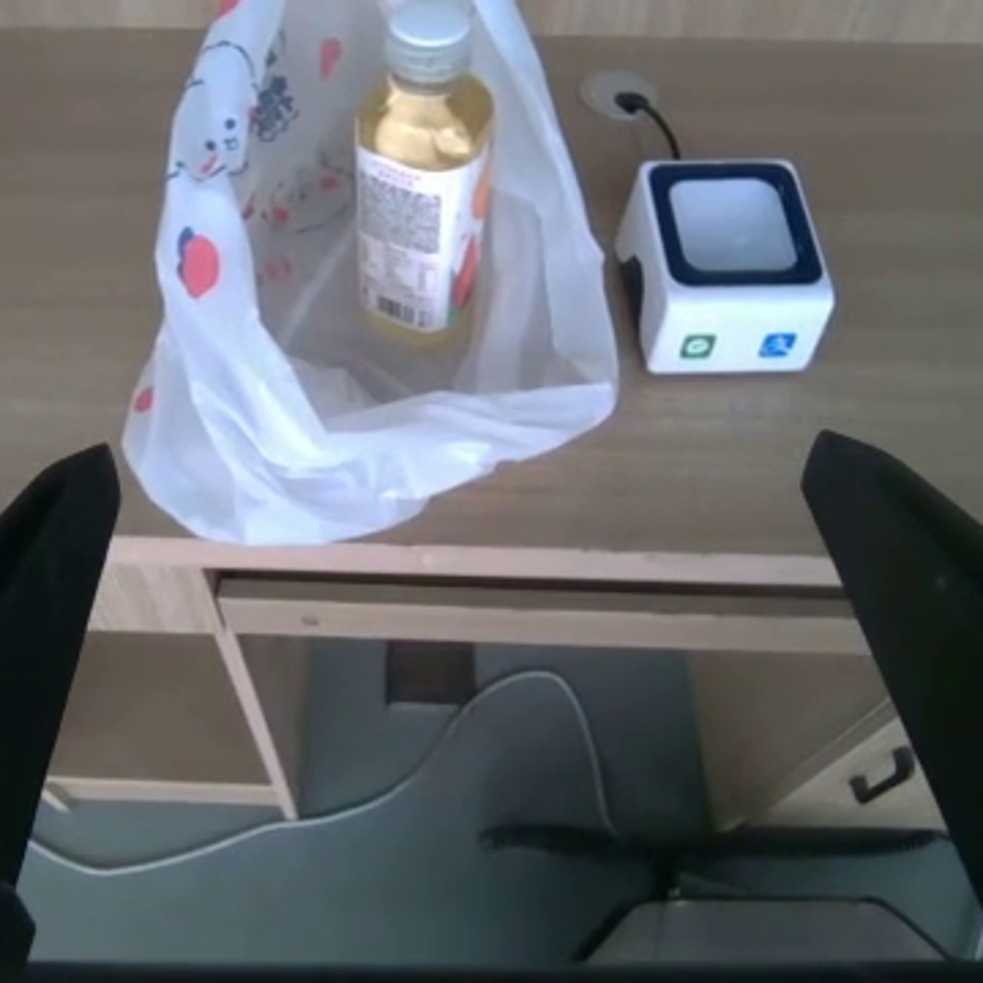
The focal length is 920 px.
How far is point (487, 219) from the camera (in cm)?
53.0
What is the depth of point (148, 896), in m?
1.03
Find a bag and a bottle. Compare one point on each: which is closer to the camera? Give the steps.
Bag: pixel (304, 427), depth ~ 36.8 cm
Bottle: pixel (424, 118), depth ~ 42.2 cm
Comparison: 36.8 < 42.2
Closer: bag
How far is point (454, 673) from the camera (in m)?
1.18
